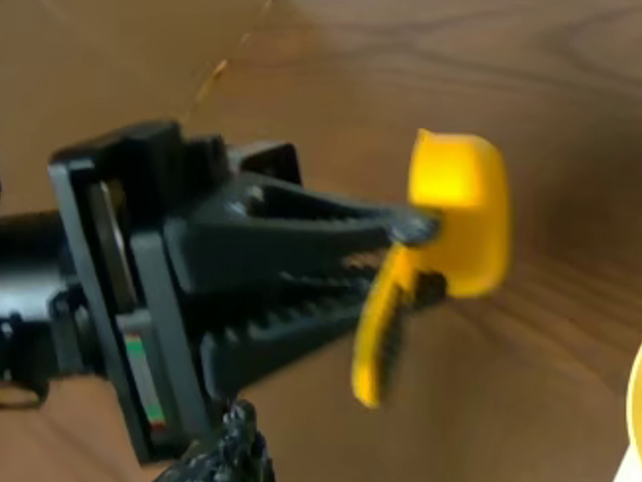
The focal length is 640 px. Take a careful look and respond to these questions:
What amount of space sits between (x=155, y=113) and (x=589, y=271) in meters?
0.65

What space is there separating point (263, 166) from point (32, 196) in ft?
2.10

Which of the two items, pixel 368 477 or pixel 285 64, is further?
pixel 285 64

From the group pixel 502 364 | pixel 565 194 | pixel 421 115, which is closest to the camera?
pixel 502 364

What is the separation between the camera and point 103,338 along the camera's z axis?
199 mm

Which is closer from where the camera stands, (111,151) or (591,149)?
(111,151)

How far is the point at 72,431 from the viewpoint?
27.43 inches

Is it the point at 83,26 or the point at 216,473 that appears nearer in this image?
the point at 216,473

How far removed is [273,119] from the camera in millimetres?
752

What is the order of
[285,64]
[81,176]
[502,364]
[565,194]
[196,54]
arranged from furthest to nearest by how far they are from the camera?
[196,54] > [285,64] > [565,194] > [502,364] > [81,176]

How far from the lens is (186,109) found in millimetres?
897

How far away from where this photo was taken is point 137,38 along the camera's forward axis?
84.5 centimetres

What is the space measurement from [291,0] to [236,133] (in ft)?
0.74

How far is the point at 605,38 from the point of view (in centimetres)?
46.6

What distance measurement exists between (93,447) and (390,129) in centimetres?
41.1

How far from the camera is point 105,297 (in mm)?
195

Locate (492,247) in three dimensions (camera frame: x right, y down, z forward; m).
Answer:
(0.061, 0.002, 0.220)

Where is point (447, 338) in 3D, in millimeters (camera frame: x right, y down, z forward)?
(87, 67, 433)

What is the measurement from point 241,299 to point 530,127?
0.34 meters

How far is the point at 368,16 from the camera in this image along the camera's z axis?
727mm

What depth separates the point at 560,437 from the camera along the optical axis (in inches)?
13.62

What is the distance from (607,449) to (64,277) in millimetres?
276

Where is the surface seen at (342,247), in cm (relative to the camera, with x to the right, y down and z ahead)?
(0.7, 0.2, 19.4)
